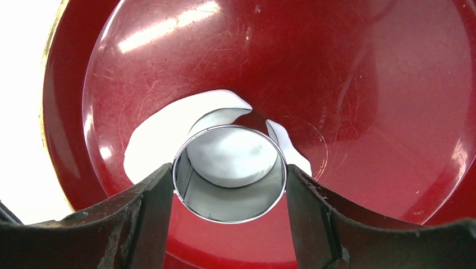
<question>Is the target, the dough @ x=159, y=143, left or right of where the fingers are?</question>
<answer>left</answer>
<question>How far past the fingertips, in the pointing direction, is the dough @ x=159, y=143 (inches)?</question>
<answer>1.1</answer>
